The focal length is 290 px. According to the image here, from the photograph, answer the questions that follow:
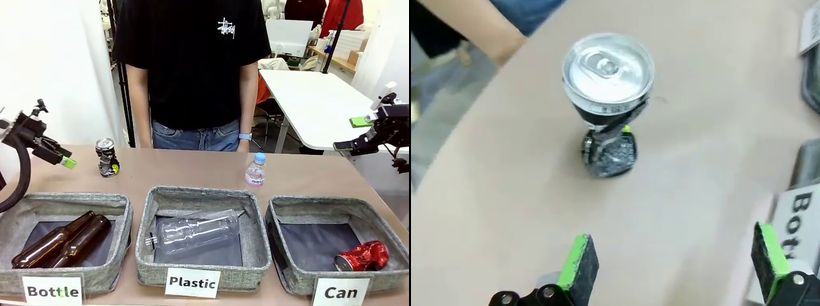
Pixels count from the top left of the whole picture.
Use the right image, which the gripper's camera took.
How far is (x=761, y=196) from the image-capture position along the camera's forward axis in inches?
10.24

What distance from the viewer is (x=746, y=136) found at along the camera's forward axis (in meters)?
0.29

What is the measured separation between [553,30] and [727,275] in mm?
350

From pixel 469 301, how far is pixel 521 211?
0.11 m

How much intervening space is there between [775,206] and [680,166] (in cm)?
10.8

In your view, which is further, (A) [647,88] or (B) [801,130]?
(B) [801,130]

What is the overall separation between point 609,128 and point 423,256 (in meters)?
0.24

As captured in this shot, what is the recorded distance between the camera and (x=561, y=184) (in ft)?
0.88

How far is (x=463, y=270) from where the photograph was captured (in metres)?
0.24

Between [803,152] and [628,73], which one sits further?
[803,152]

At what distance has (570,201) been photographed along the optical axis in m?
0.26

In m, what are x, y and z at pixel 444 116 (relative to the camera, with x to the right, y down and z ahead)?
(-0.886, -0.195, 1.305)

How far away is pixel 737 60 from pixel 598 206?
24.7 cm

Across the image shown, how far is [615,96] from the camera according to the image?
16.2 cm

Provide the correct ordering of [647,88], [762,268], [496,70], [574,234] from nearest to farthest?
[762,268]
[647,88]
[574,234]
[496,70]

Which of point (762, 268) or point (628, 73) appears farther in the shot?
point (628, 73)

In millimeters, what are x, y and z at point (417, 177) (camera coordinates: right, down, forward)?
(-979, 113, 1178)

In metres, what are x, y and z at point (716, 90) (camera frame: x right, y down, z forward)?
(0.115, -0.072, 0.309)

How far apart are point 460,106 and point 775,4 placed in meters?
1.43

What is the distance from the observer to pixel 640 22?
0.35m

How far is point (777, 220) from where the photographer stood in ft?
0.76

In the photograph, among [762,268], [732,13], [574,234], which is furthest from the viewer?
[732,13]

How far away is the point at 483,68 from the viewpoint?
1412 mm
